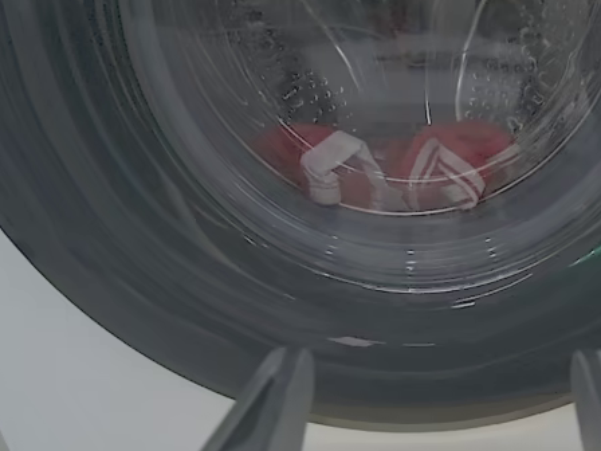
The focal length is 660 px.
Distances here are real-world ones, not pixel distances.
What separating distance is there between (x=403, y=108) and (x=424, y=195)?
67 mm

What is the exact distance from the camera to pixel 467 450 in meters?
0.461

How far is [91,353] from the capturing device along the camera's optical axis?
1.469 feet

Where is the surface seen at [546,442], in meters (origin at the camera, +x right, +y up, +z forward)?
(0.183, -0.165, 0.456)

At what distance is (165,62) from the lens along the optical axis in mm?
386

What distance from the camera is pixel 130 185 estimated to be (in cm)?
38.2

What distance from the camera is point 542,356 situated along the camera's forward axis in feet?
1.225

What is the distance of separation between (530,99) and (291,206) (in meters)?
0.174

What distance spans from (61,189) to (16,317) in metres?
0.113

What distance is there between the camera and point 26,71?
1.177 ft

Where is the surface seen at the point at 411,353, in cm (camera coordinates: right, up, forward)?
(6.6, -7.9, 39.1)

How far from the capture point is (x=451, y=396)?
390 millimetres

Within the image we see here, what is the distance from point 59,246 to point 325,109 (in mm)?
185

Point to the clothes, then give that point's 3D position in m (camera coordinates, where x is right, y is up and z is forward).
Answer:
[400,165], at (0.072, 0.042, 0.477)

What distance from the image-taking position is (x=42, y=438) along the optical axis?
1.593 feet
